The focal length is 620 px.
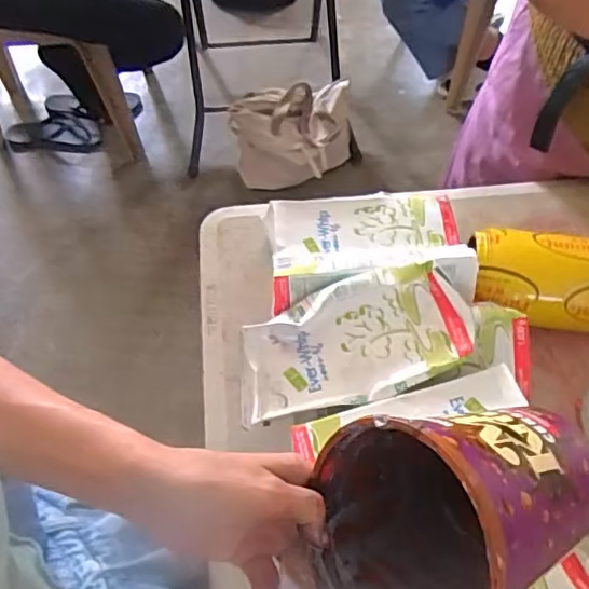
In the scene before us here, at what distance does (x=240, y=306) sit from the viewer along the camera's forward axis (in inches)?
26.96

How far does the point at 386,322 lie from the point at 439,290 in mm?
55

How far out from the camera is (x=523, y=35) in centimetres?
72.6

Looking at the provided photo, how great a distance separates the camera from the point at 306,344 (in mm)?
559

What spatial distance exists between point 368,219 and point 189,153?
1.172 m

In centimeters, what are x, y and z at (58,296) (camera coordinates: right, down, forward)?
(-57.4, 0.7, 156.4)

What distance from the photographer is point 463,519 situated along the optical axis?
37.9 centimetres

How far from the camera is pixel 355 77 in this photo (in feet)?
6.272

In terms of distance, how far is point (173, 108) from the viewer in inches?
69.98

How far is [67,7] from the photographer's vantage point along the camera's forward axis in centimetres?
143.7

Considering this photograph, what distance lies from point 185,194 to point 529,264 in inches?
46.77

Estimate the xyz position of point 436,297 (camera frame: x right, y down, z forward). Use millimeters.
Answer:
(129, 3, 548)

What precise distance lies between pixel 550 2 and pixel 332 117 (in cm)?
104.3

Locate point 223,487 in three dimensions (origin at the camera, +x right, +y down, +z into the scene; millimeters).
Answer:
(-34, 96, 307)

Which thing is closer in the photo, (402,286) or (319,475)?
(319,475)

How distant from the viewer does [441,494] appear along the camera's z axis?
0.383 meters

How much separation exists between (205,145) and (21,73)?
548 mm

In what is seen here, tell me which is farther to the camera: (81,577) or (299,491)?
(81,577)

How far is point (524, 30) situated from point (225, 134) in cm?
109.0

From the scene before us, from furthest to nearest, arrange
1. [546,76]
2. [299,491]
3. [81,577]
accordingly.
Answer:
1. [546,76]
2. [81,577]
3. [299,491]

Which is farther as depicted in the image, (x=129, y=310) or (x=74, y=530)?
(x=129, y=310)

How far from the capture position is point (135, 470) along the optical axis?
12.52 inches

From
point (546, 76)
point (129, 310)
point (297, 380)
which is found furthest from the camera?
point (129, 310)
